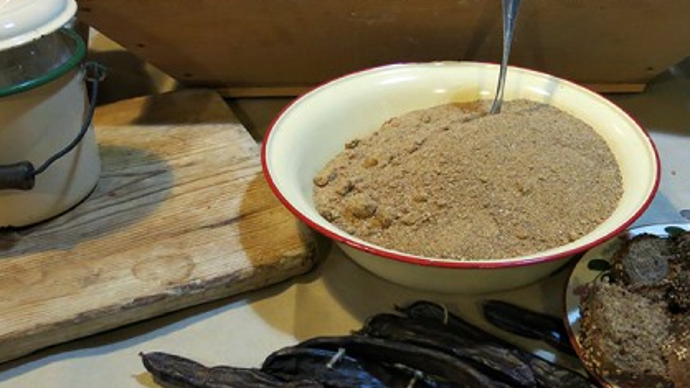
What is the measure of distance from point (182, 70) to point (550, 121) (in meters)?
0.57

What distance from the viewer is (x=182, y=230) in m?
0.90

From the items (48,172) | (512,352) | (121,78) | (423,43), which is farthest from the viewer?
(121,78)

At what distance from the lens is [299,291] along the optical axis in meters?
0.85

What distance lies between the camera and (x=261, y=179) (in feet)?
3.22

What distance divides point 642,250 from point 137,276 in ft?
1.78

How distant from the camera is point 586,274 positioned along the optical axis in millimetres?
763

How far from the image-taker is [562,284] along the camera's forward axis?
0.81 meters

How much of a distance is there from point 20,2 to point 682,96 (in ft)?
3.11

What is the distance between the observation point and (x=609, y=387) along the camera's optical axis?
0.64 metres

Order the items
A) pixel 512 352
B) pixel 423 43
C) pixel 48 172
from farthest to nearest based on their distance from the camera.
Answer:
pixel 423 43, pixel 48 172, pixel 512 352

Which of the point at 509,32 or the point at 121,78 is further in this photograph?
the point at 121,78

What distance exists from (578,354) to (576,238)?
0.12 meters

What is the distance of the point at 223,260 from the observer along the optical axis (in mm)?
847

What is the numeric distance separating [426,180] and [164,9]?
0.43 meters

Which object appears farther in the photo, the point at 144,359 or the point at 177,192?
the point at 177,192

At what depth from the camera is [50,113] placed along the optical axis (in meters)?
0.85

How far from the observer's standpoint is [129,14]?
39.2 inches

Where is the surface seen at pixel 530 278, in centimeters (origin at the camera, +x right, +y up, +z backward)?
(20, -9, -79)

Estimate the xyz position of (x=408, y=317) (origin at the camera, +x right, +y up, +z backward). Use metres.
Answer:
(0.07, -0.13, -0.77)

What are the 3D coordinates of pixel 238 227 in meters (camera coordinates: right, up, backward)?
(-0.13, -0.04, -0.90)

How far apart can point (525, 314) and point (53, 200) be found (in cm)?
56

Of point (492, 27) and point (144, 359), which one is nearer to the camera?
point (144, 359)
